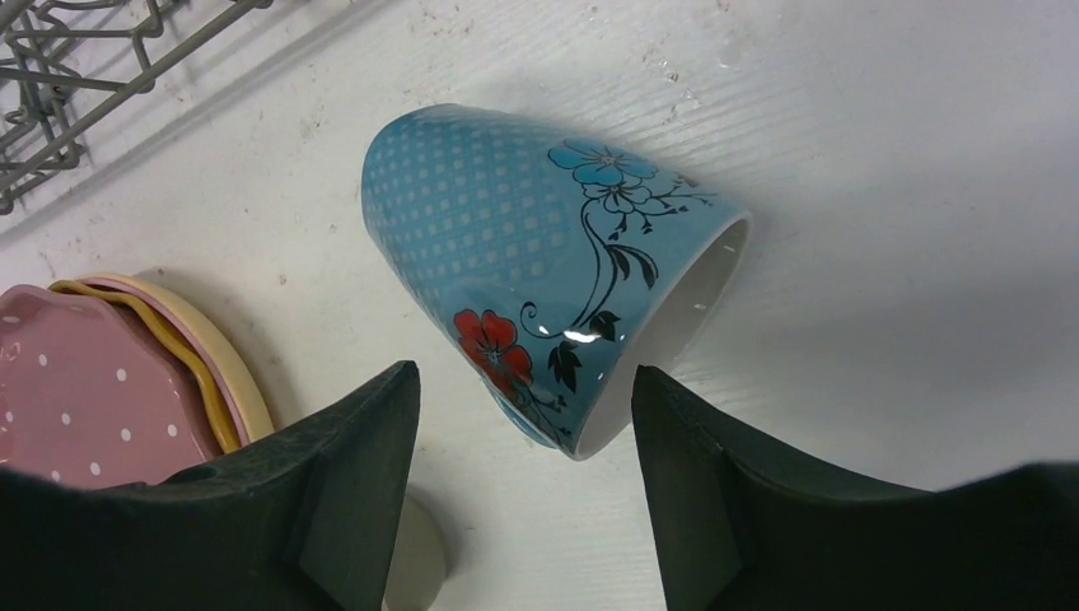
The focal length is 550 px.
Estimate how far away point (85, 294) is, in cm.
26.7
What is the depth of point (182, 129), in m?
0.279
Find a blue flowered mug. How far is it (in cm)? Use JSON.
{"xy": [560, 248], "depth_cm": 12.6}
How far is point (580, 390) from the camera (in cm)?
12.4
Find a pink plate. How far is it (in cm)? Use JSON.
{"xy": [102, 419], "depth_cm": 27.8}
